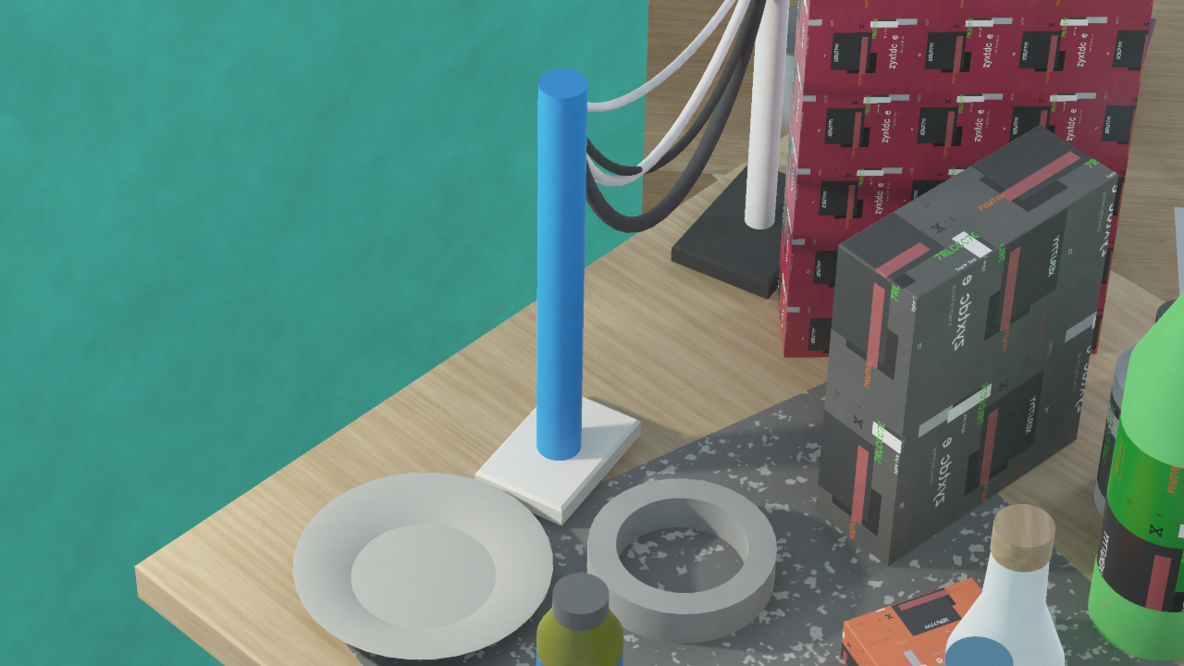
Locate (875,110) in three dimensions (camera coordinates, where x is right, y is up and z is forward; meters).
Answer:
(0.164, 0.129, 1.877)

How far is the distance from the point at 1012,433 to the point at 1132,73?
0.220 meters

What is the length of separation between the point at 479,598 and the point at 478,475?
0.297 ft

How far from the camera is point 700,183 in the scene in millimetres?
3080

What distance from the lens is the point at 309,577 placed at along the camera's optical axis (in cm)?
184.1

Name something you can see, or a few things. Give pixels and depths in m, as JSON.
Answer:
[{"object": "box", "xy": [962, 341], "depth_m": 1.793}]

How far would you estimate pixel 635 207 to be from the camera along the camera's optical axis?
2419 millimetres

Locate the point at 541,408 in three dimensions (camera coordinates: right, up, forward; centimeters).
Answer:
(-2.9, -4.4, 189.0)

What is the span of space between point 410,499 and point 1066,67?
455mm

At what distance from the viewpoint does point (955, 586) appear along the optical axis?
5.973ft

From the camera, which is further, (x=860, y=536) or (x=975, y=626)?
(x=860, y=536)

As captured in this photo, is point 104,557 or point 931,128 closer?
point 931,128

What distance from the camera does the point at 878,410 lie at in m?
1.808

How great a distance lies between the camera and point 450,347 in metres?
2.326

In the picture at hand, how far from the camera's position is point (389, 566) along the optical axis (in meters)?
1.861

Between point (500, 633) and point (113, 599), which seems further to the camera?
point (113, 599)

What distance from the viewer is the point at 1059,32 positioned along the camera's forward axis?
1845 mm

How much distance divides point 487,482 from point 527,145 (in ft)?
1.416
